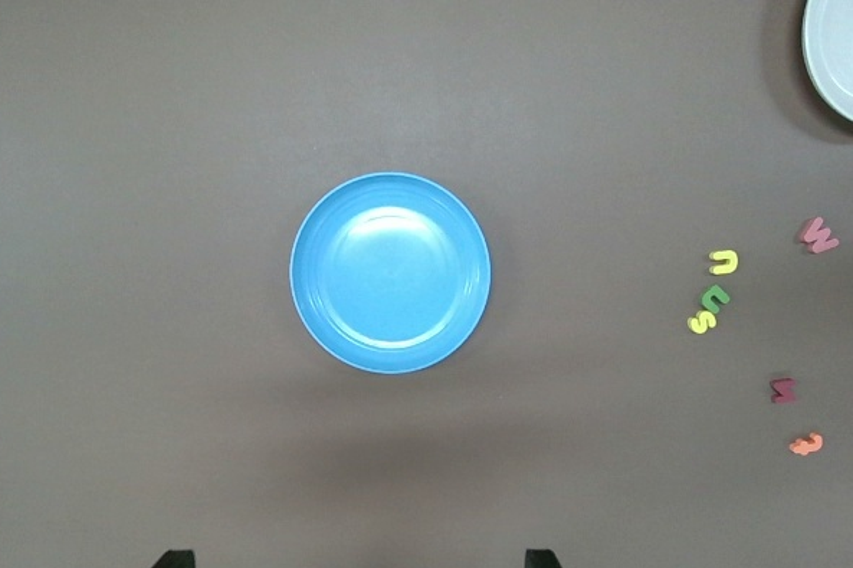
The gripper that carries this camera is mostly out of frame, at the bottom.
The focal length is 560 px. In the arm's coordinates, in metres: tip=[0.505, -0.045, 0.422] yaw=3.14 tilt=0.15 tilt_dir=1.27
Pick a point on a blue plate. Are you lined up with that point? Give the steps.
Blue plate: at (390, 273)
Going straight down, the gripper lands at: (405, 316)
Offset right in the picture ≈ -0.015 m
Offset up in the picture ≈ 0.044 m
Picture right, in the arm's axes = (cos(yaw), sin(yaw)) = (cos(3.14), sin(3.14)) = (-1.000, 0.002)
Picture up, in the arm's axes = (-sin(yaw), cos(yaw)) = (-0.002, -1.000)
Move = offset right × picture right + offset up × picture up = -0.015 × (-1.000, 0.002) + 0.044 × (-0.002, -1.000) = (0.015, -0.044) m
Goal = tip + move = (0.505, -0.045) + (0.015, -0.044) = (0.520, -0.089) m
Distance to move = √(0.015² + (-0.044)²) = 0.046 m
Lined up (within 0.02 m)? 0.046 ≥ 0.02, so no
